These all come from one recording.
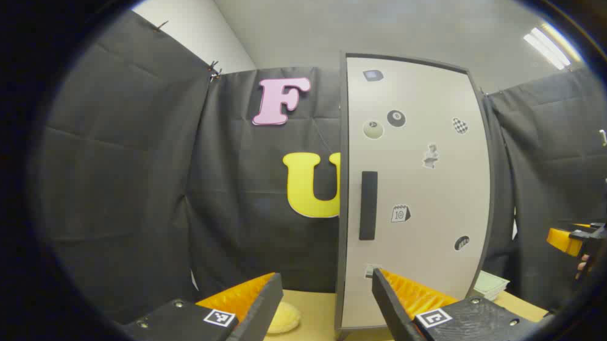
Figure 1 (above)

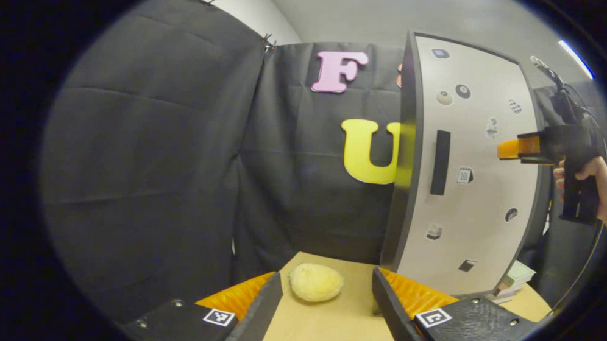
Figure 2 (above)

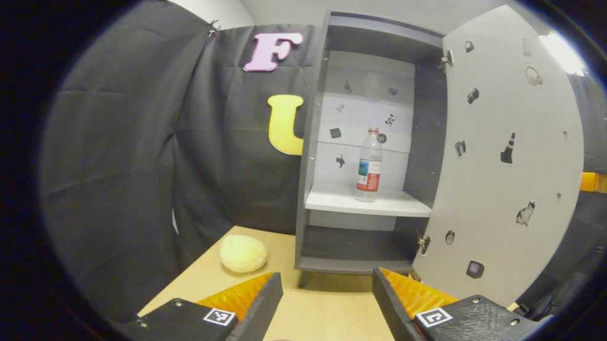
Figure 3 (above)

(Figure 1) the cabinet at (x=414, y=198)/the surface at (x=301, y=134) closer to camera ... the cabinet at (x=414, y=198)
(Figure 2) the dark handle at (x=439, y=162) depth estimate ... 330 millimeters
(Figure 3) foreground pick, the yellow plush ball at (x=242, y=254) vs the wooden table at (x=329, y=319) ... the wooden table
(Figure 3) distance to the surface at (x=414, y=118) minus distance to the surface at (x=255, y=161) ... -237 millimeters
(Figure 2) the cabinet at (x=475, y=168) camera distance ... 302 millimeters
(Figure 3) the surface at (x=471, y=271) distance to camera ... 215 millimeters
